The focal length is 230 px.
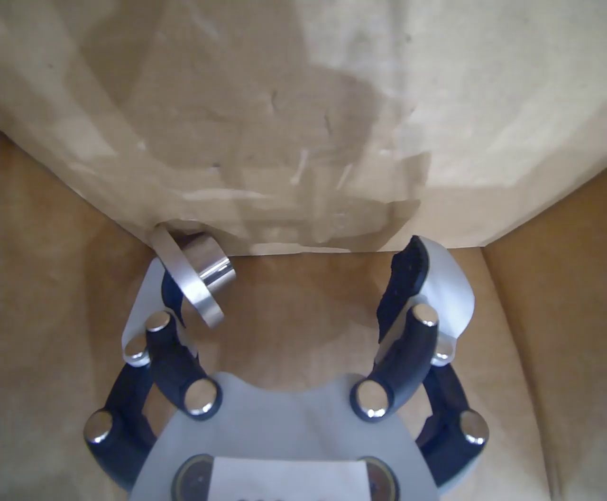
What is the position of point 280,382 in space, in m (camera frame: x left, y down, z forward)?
(0.008, 0.083, 0.135)

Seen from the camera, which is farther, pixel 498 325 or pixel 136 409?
pixel 498 325

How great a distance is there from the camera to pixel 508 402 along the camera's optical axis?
0.123 m

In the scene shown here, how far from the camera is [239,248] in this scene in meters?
0.154

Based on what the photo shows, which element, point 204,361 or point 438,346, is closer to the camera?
point 438,346

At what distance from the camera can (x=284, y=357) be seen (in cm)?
14.1

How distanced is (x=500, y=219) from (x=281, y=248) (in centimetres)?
13.6

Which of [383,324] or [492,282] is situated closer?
[383,324]

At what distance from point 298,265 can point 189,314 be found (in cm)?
8.0

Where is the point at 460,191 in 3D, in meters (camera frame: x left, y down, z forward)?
(-0.079, -0.025, 0.102)

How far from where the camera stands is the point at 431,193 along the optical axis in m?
0.103

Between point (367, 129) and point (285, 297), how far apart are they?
0.381 ft

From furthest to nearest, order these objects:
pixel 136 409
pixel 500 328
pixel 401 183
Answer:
pixel 500 328 → pixel 401 183 → pixel 136 409

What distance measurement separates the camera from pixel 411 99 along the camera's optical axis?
62 mm

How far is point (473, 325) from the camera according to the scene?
0.467ft

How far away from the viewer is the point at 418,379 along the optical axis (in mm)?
63

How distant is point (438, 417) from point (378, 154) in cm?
9.1

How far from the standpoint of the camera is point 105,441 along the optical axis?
57 mm

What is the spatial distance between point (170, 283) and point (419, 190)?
0.122 metres

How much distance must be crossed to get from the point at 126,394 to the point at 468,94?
0.140m

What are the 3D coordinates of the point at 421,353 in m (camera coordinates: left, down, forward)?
(-0.039, 0.033, 0.066)

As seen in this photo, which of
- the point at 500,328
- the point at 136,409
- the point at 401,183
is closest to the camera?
the point at 136,409

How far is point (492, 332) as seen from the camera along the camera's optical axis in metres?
0.140
